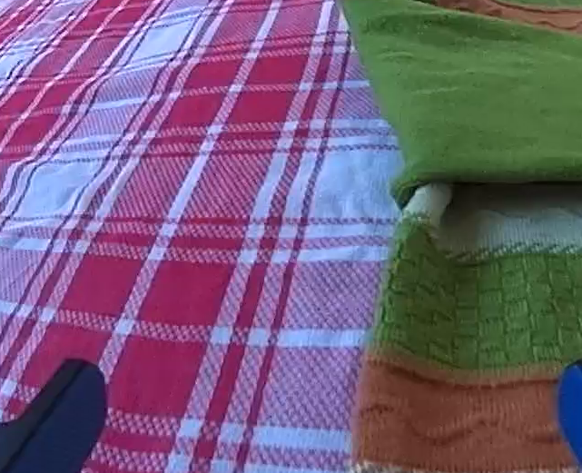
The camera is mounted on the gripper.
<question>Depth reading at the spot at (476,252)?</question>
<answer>188 mm</answer>
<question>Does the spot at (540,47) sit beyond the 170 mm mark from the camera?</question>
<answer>Yes</answer>
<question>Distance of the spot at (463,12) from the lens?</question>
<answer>270 mm</answer>
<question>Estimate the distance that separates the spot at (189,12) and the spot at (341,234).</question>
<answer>275 mm</answer>
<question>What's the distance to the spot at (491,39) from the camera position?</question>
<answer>261 mm</answer>
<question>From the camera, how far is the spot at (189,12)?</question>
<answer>405 mm</answer>
